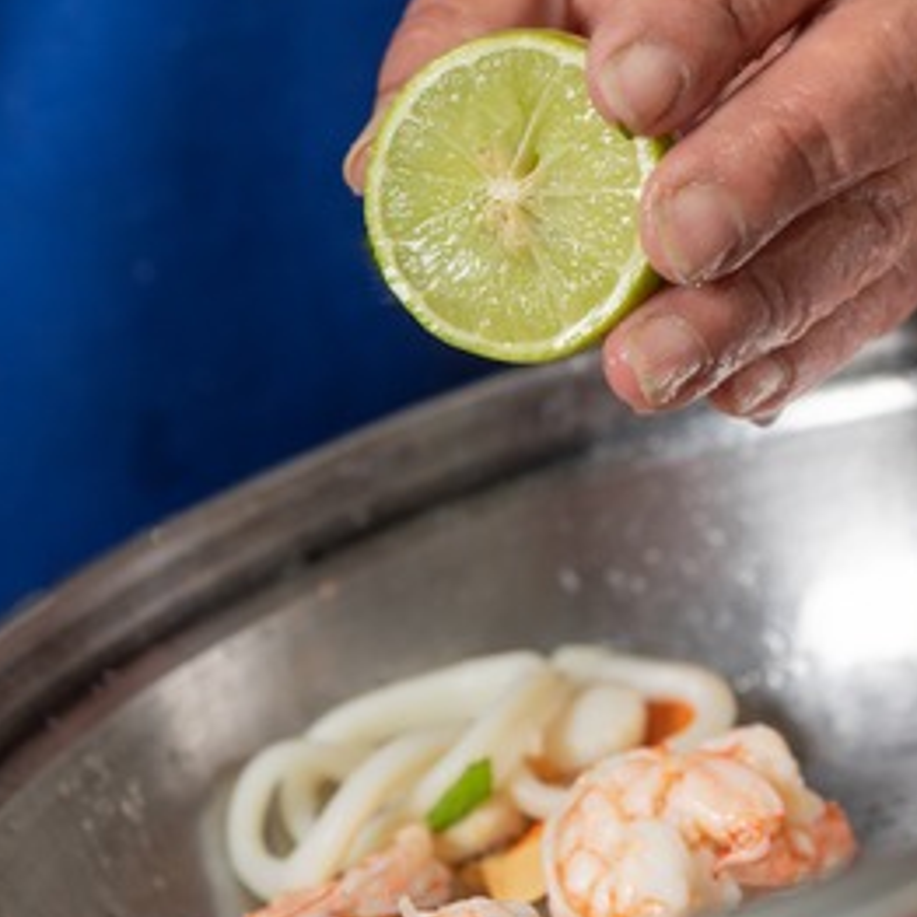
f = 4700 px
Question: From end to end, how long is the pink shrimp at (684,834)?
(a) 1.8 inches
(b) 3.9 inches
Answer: a

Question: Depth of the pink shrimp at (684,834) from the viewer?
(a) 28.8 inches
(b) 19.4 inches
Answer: a

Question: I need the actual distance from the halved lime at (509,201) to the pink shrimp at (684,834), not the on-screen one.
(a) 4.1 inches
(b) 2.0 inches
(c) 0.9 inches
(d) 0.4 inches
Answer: a

